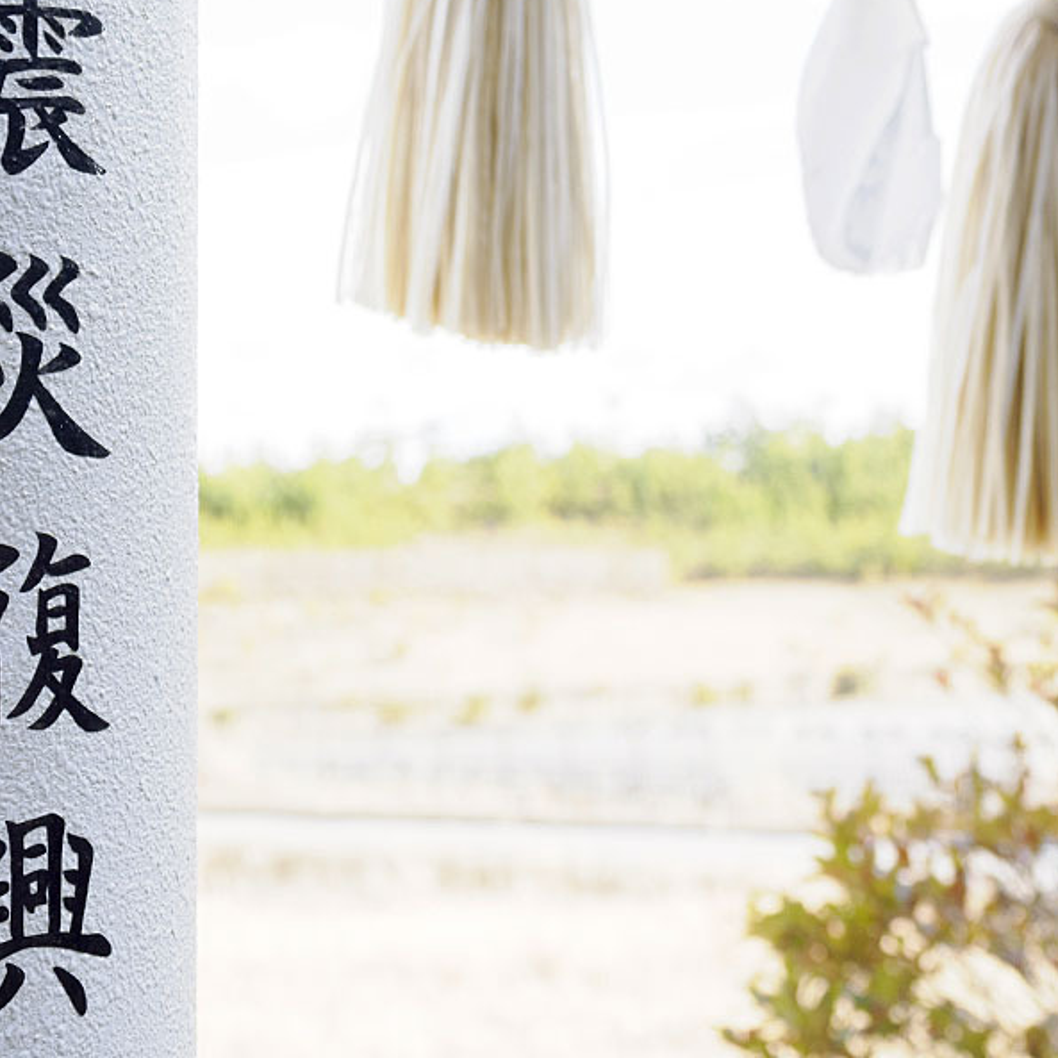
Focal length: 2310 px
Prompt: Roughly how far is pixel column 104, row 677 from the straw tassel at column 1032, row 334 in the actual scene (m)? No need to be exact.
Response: 0.71 m

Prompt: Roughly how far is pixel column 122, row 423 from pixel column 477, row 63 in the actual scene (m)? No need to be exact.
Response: 0.35 m

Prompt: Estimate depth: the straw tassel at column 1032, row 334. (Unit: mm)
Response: 1685 mm

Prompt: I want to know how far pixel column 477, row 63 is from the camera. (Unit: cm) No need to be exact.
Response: 159 cm

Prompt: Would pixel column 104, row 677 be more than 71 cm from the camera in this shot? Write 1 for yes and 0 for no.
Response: 1

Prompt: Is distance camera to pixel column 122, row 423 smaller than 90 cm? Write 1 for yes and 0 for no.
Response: 0

